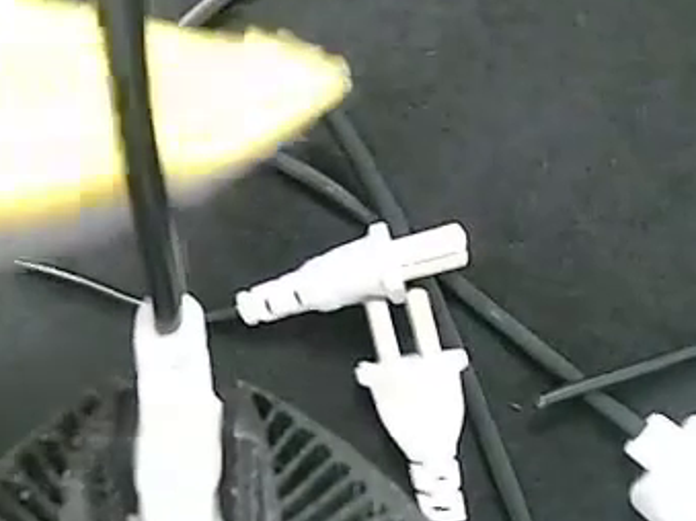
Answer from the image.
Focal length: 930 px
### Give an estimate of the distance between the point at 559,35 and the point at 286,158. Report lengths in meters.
Roughly 0.074 m

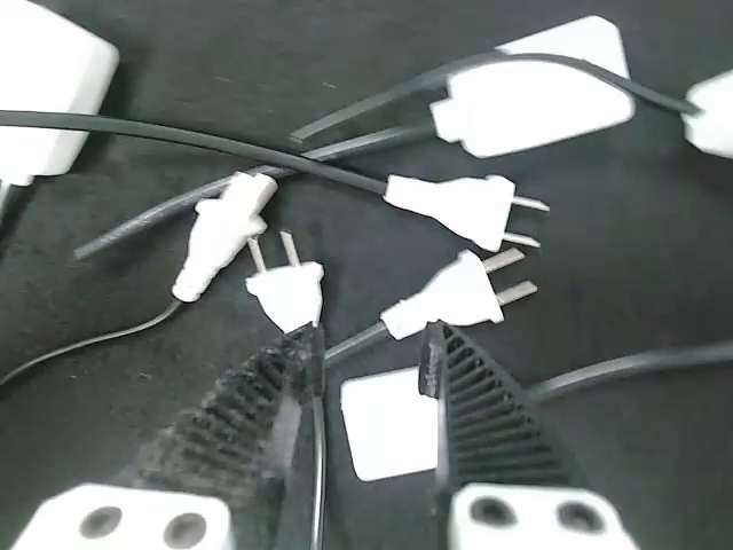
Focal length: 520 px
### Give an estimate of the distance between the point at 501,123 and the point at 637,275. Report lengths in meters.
Roughly 0.078 m

